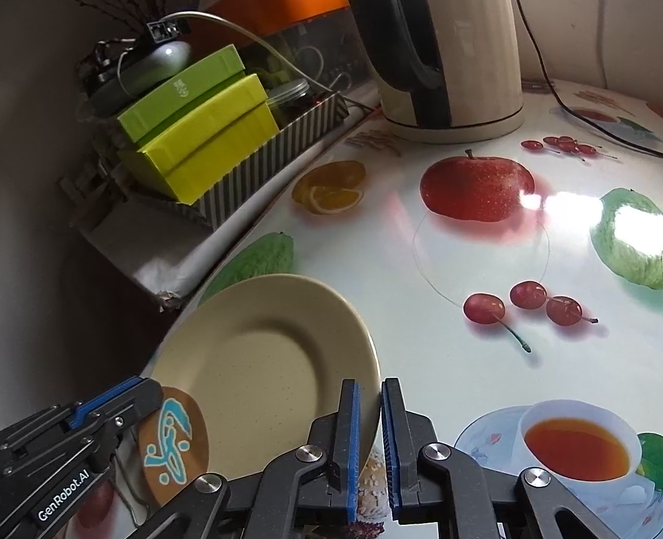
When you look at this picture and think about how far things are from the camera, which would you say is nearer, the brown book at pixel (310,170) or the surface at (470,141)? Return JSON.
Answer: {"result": null}
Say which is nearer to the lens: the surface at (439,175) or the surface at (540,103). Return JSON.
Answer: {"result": "surface at (439,175)"}
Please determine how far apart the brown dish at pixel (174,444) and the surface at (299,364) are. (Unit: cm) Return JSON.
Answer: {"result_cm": 8.7}
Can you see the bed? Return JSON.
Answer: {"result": false}
